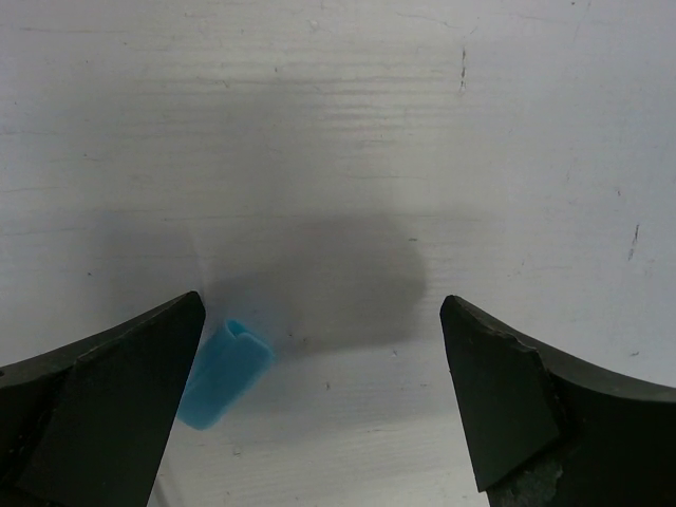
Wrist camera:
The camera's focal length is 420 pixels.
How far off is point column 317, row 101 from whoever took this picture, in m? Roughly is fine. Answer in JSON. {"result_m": 0.14}
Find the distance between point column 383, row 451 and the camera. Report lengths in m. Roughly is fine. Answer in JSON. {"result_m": 0.18}
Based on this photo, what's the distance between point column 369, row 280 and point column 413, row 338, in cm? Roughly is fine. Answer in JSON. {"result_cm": 3}
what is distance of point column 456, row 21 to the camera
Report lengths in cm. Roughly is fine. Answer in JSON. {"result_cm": 14}
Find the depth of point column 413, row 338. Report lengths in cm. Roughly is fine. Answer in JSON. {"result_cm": 17}
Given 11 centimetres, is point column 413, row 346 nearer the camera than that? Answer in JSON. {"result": false}
